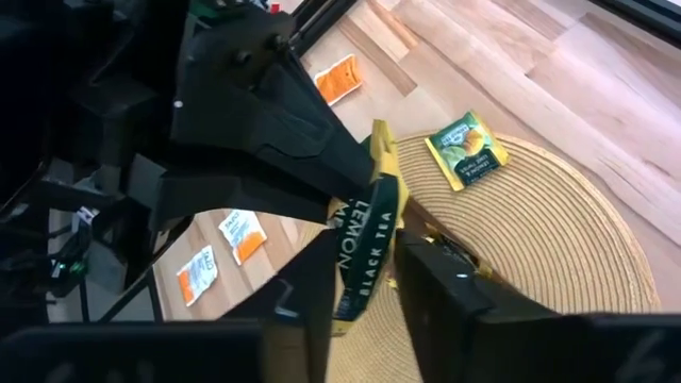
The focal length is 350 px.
**Question:** How far back from the lens is pixel (152, 229), in centimeters? Format: JSON
**Answer:** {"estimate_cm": 11.8}

**Question:** How far back from the lens is pixel (291, 137), in centimeters? Format: JSON
**Answer:** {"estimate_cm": 10.4}

**Question:** How far back from the lens is pixel (559, 206), in centimeters? Format: JSON
**Answer:** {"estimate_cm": 32.9}

**Question:** How far back from the lens is pixel (626, 76), in centimeters? Format: JSON
**Answer:** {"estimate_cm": 33.0}

**Question:** How far back from the lens is pixel (500, 246), in centimeters? Format: JSON
**Answer:** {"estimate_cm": 34.5}

